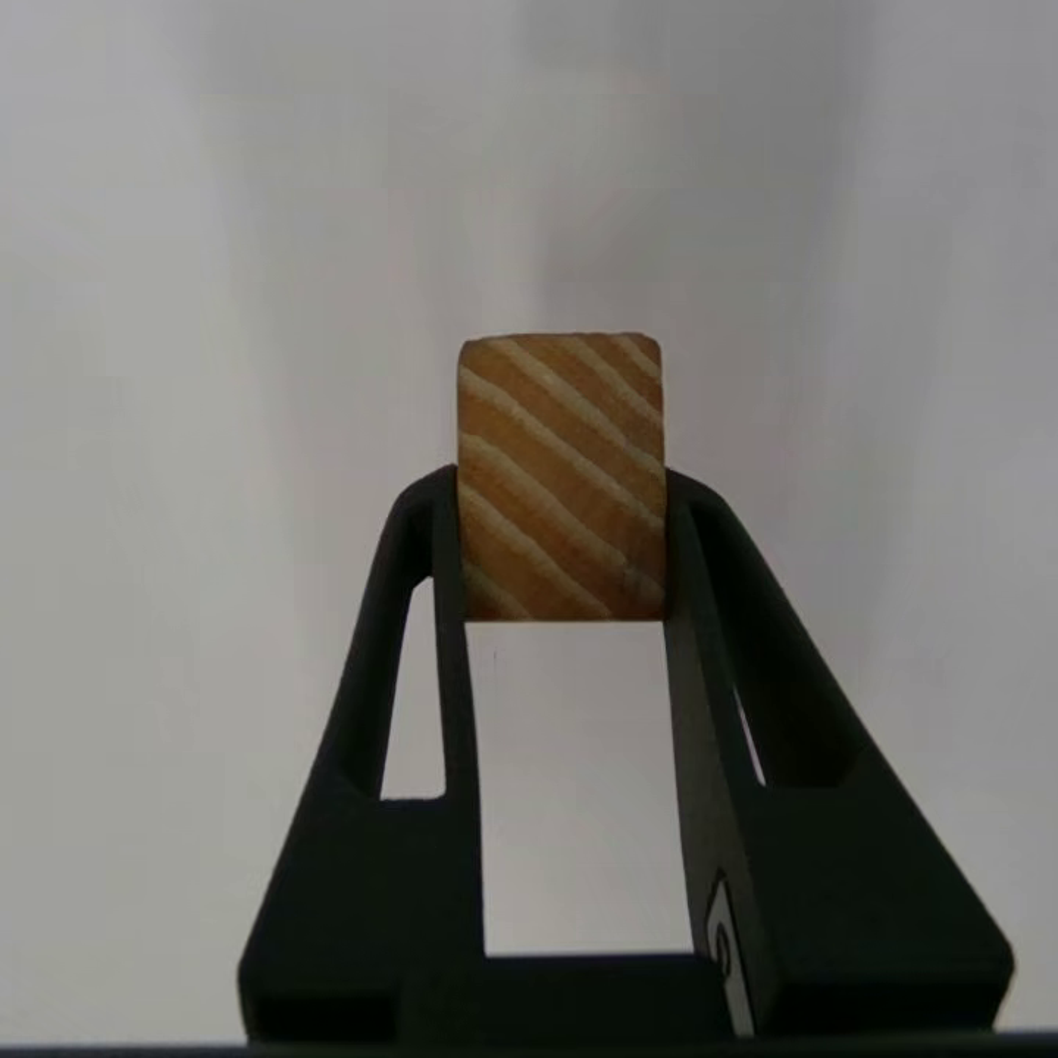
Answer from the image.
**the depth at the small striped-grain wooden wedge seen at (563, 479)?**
Around 5 in

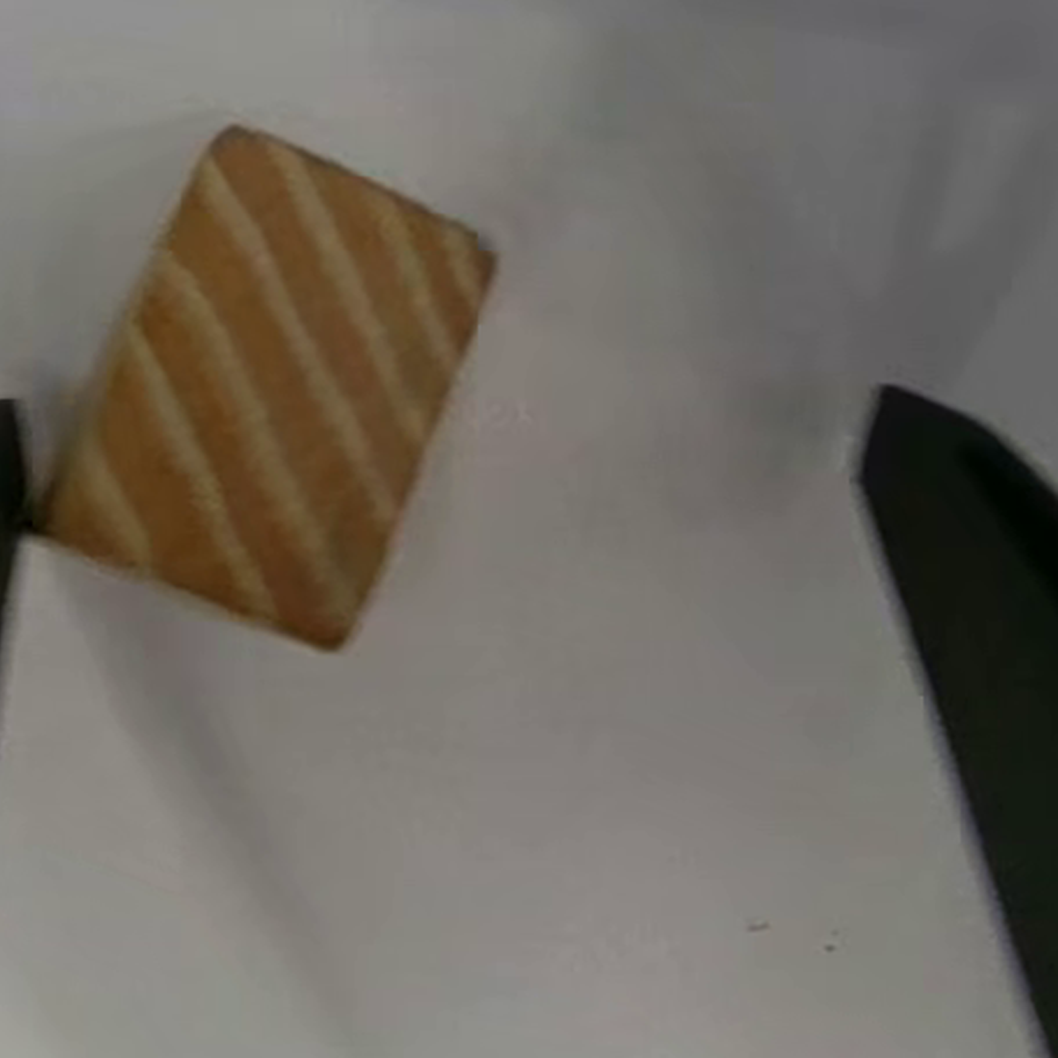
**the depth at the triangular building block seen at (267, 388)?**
Around 5 in

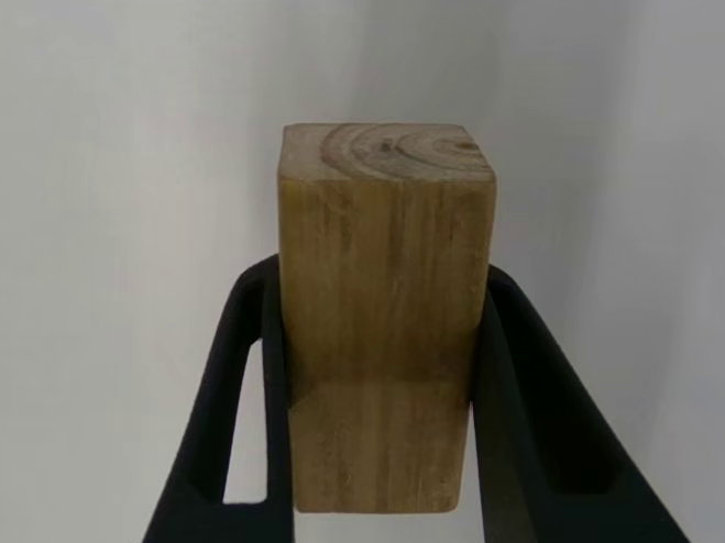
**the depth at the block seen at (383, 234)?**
Around 4 in

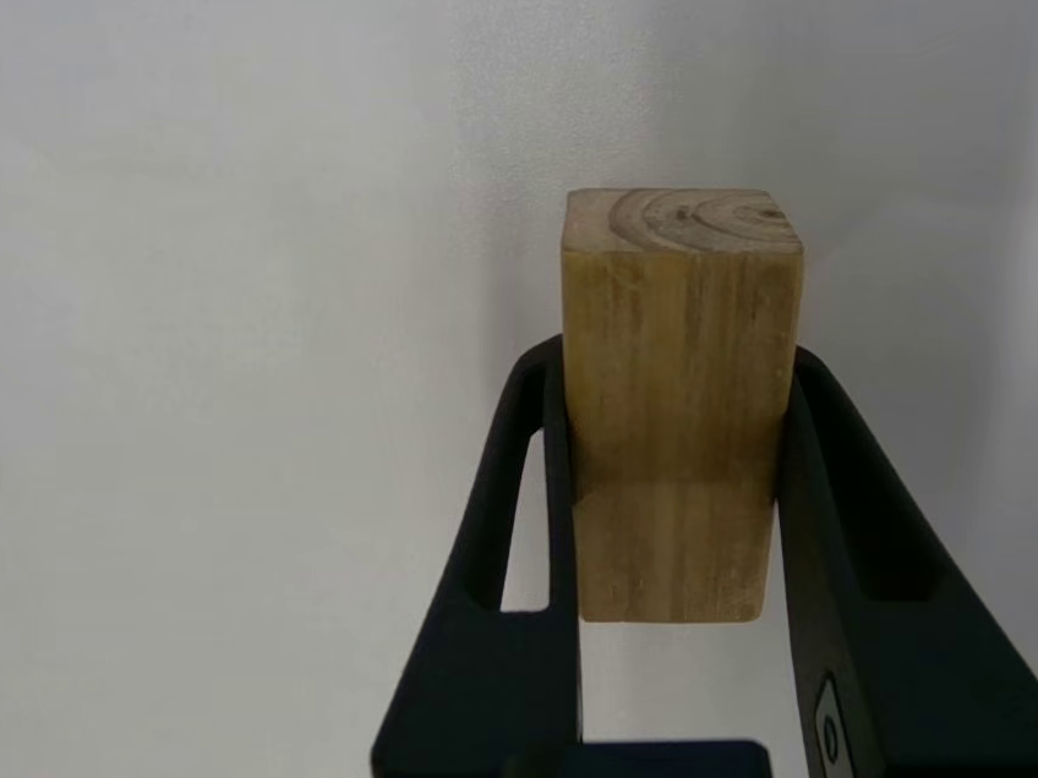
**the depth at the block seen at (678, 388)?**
Around 4 in

